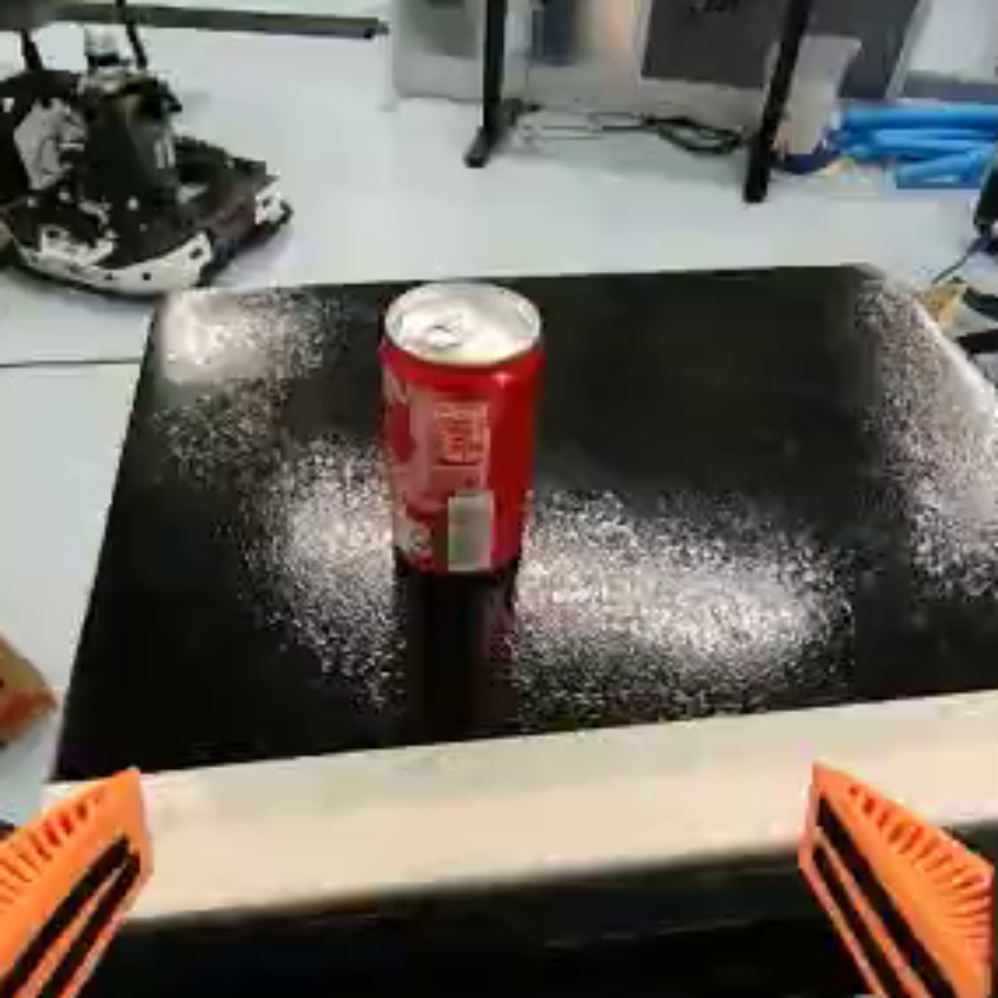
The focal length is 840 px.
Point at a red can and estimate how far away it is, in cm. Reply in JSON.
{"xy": [460, 344], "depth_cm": 28.3}
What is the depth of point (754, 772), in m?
0.291
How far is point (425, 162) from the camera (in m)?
2.630
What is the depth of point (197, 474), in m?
0.393
